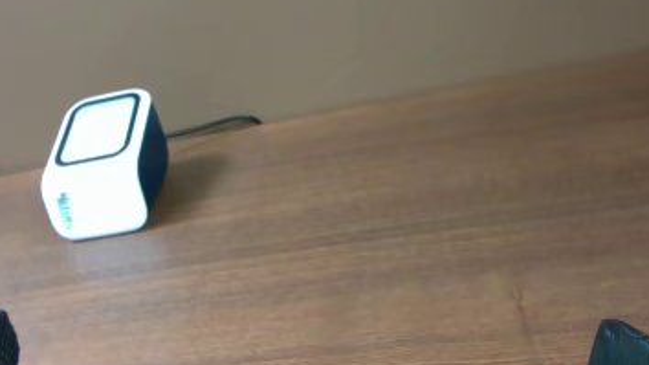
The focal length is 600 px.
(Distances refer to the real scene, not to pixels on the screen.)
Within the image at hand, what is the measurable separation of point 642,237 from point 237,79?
1.338ft

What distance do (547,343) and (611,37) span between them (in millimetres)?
393

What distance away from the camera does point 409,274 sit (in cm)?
39.2

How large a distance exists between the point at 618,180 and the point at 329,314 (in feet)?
0.742

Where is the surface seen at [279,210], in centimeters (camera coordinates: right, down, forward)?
(-3.7, 2.2, 49.1)

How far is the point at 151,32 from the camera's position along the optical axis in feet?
1.961

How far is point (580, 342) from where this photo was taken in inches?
12.56

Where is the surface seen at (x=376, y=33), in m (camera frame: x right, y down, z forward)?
(0.052, -0.151, 0.594)

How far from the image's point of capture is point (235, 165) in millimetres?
577

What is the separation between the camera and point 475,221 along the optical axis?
0.424 m

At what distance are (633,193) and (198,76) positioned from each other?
16.59 inches

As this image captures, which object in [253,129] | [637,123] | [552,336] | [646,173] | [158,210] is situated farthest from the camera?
[253,129]

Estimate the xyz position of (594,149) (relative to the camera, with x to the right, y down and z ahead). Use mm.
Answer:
(208, -26, 465)

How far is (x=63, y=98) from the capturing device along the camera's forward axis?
641 millimetres

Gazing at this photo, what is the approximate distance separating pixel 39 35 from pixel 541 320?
546 mm

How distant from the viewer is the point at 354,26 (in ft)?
1.939

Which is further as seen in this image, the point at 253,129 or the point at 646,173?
the point at 253,129

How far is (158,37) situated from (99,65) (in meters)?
0.075

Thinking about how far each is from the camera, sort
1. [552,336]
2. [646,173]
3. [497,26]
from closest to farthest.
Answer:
[552,336]
[646,173]
[497,26]

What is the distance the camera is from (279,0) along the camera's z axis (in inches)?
22.75

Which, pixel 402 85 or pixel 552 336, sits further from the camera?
pixel 402 85

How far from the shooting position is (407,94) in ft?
2.065

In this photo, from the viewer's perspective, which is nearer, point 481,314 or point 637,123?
point 481,314
